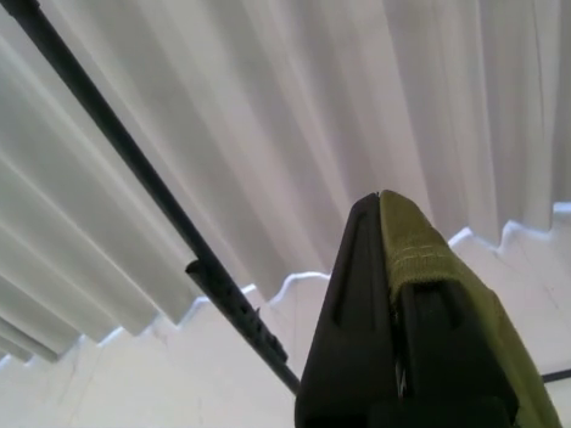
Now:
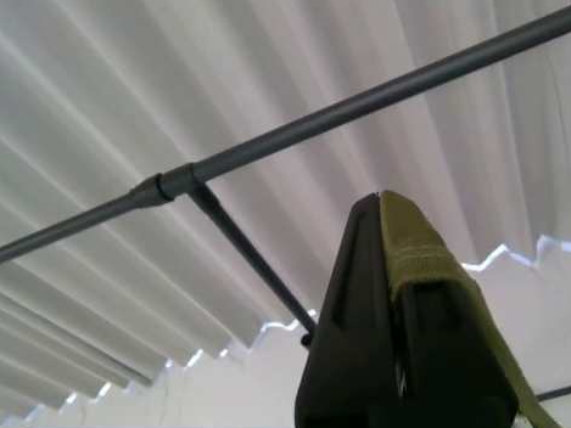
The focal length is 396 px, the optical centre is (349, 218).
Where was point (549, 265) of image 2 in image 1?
[515, 251]
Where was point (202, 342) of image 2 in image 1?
[124, 317]
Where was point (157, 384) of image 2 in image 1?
[65, 360]
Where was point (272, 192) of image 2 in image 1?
[209, 133]
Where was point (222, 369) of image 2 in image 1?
[143, 346]
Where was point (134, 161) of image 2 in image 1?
[42, 71]
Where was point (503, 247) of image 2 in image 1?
[467, 230]
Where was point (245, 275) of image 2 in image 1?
[176, 234]
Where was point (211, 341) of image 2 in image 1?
[134, 316]
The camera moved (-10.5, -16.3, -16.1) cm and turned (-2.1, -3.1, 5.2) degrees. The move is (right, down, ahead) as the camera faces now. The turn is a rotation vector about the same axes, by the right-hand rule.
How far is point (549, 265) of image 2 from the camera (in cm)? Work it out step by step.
In image 1: (515, 251)
Lens distortion: small
Without the rotation = (515, 251) rotated by (2.1, 3.1, -5.2) degrees = (542, 221)
Disparity in y = 221 - 265 = -44 px
Pixels from centre = 221 - 218 = 3 px
Depth = (focal length * move down - pixels from centre * move ahead) / disparity = (396 * (-16.3) - 3 * (-16.1)) / (-44) = (-6454.8 - (-48.3)) / (-44) = -6406.5 / (-44) = 145.6 cm
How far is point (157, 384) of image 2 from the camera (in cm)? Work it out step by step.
In image 1: (65, 360)
Lens distortion: small
Without the rotation = (65, 360) rotated by (2.1, 3.1, -5.2) degrees = (112, 362)
Disparity in x = 112 - 157 = -45 px
Pixels from centre = 112 - 349 = -237 px
Depth = (focal length * move right - pixels from centre * move ahead) / disparity = (396 * (-10.5) - (-237) * (-16.1)) / (-45) = (-4158 - 3815.7) / (-45) = -7973.7 / (-45) = 177.2 cm
